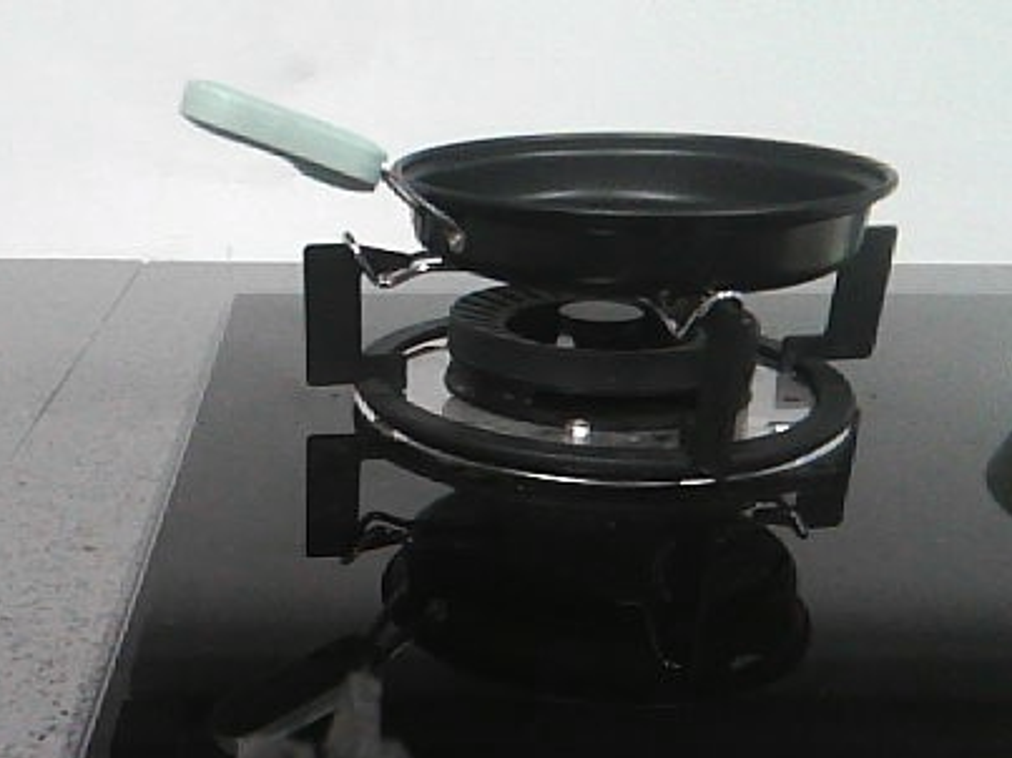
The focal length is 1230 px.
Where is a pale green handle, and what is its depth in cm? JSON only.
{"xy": [320, 149], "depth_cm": 36.9}
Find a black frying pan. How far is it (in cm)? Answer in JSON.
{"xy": [726, 232], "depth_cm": 35.3}
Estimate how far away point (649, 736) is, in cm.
26.9
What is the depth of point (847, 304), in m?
0.470
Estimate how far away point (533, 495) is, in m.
0.381
